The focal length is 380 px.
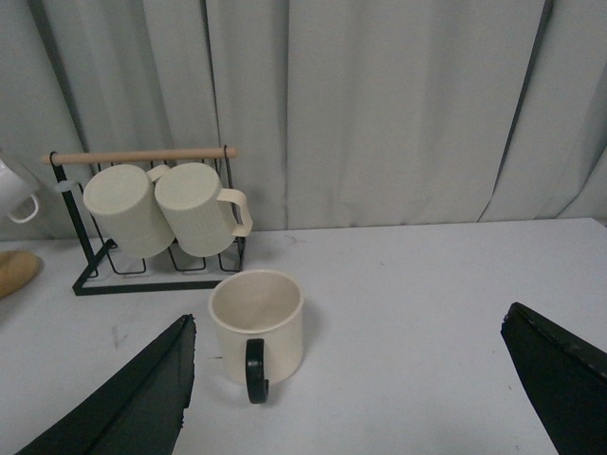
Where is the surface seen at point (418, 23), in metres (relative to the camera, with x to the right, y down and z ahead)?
(0.145, -0.264, 0.473)

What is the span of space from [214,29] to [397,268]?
39.9 centimetres

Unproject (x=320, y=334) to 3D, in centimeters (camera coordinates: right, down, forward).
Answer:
(1.9, 12.1, 44.7)

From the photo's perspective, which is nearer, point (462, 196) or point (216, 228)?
point (216, 228)

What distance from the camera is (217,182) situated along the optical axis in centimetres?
43.6

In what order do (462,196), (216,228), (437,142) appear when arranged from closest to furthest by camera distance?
1. (216,228)
2. (437,142)
3. (462,196)

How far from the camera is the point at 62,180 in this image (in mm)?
493

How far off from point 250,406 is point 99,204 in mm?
274

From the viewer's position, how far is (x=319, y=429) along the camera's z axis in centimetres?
34.6

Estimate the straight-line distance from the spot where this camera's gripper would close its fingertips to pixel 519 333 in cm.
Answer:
4.5

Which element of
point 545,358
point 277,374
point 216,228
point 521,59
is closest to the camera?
point 545,358

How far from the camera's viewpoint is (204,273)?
0.54 meters

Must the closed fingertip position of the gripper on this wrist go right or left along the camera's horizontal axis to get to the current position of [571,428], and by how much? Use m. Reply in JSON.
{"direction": "right", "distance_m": 0.046}

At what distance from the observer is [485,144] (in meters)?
0.57

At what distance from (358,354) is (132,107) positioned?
438mm

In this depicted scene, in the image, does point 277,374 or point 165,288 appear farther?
point 165,288

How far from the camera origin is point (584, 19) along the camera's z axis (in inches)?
18.31

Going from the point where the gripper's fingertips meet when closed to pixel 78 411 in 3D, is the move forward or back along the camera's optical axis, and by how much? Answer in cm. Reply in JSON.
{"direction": "back", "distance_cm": 2.9}

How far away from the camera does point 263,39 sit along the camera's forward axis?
0.47 meters

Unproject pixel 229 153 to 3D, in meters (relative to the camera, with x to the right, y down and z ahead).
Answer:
(-0.096, -0.102, 0.485)

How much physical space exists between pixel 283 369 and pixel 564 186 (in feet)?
1.84

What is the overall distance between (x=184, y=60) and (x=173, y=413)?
472mm

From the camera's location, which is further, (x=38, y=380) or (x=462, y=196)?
(x=462, y=196)

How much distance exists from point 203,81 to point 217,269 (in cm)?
25.5

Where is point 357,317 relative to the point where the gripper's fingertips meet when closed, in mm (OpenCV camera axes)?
(58, 84, 371)

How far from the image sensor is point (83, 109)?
527mm

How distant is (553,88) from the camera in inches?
20.27
